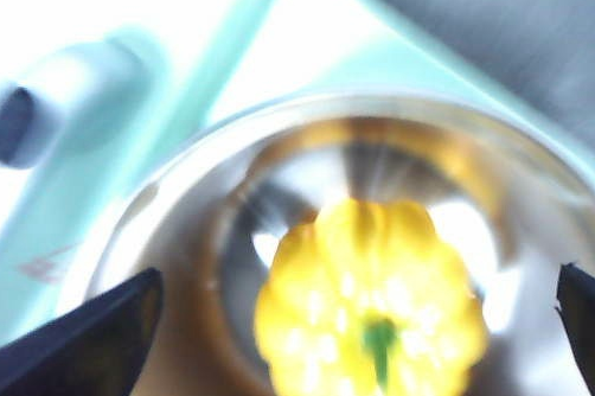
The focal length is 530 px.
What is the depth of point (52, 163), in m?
0.152
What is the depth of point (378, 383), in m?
0.174
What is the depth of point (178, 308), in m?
0.199
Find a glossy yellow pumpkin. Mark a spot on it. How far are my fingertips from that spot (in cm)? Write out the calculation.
Where the fingertips would meet: pixel (363, 284), depth ~ 12.3 cm
Glossy yellow pumpkin: pixel (372, 318), depth ~ 16.9 cm
Forward = object depth - fingertip depth = 16.9 - 12.3 = 4.6 cm
Right of the fingertips ~ 0.3 cm
Down from the fingertips ~ 2.2 cm
Total distance = sqrt(forward**2 + right**2 + down**2) = sqrt(4.6**2 + 0.3**2 + 2.2**2) = 5.1 cm
